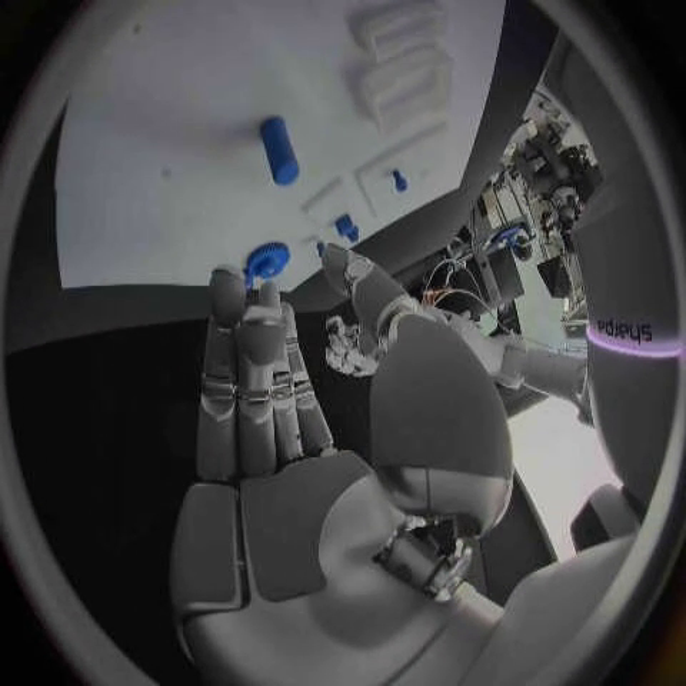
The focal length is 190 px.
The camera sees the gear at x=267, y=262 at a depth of 23.8 cm.
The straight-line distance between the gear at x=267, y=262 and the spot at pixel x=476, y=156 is 33.2 cm.
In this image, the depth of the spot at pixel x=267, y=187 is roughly 14.6 cm.
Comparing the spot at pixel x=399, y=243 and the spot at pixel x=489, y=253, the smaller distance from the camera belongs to the spot at pixel x=399, y=243.
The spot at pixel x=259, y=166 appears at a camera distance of 12.1 cm.
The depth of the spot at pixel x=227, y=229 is 16.6 cm.
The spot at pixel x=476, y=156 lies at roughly 19.0 cm from the camera.
